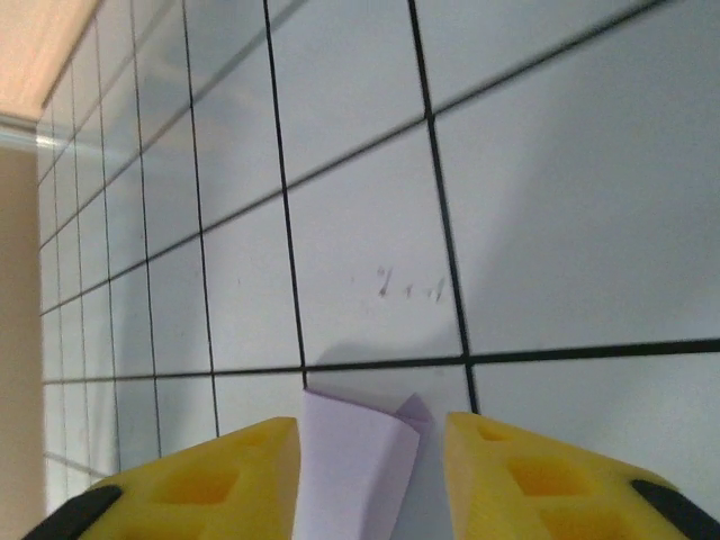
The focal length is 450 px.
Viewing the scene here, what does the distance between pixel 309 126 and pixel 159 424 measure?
0.279 metres

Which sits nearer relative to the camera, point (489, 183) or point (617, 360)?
point (617, 360)

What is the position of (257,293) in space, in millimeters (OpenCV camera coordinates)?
(-62, 11, 269)

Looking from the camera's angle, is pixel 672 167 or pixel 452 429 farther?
pixel 672 167

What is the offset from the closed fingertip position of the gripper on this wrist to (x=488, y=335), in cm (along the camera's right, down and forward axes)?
(4.6, -1.2, 7.2)

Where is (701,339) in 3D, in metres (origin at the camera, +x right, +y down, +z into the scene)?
(0.095, 0.018, 0.122)

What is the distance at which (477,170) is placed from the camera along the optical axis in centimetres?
16.9

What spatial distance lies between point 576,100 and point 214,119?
24.2 centimetres

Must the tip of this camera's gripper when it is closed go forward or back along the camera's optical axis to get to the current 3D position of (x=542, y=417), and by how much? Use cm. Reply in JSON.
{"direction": "forward", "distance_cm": 5.8}

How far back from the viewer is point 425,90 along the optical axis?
18.5cm

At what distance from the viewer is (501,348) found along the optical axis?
0.531 feet

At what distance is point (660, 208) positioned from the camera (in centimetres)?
12.8

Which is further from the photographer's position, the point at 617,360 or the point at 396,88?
the point at 396,88

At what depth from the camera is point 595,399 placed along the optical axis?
5.50 inches

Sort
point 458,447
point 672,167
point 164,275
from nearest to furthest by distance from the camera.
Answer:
1. point 458,447
2. point 672,167
3. point 164,275

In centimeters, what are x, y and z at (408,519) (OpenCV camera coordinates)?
(2.1, 10.5, 18.9)

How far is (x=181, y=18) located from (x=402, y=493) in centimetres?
36.7

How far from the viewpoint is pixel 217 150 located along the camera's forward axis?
0.303 m

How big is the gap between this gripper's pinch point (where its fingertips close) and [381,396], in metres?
0.110

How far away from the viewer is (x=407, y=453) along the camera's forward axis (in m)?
0.190

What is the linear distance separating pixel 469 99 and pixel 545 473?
0.142 metres

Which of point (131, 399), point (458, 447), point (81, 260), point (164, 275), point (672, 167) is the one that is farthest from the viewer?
point (81, 260)

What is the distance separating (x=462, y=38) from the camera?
173mm

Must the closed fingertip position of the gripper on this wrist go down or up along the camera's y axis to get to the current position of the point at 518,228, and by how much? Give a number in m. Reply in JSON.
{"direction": "up", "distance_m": 0.051}

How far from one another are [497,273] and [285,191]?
136 mm

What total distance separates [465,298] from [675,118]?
0.284ft

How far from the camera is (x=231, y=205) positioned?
29.0cm
